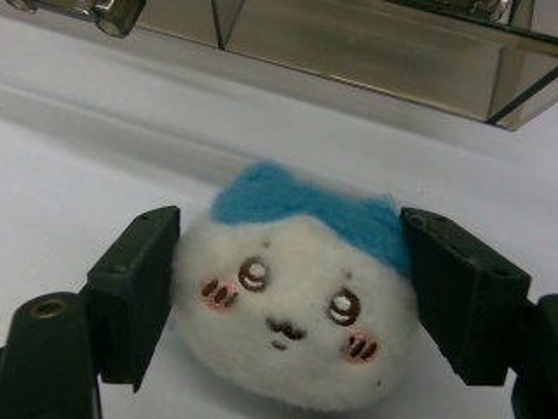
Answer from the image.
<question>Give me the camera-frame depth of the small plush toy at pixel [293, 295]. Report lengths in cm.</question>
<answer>The depth of the small plush toy at pixel [293, 295] is 7.0 centimetres.</answer>
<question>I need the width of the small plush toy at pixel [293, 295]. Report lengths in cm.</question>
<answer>Width-wise, the small plush toy at pixel [293, 295] comes in at 5.2 centimetres.</answer>
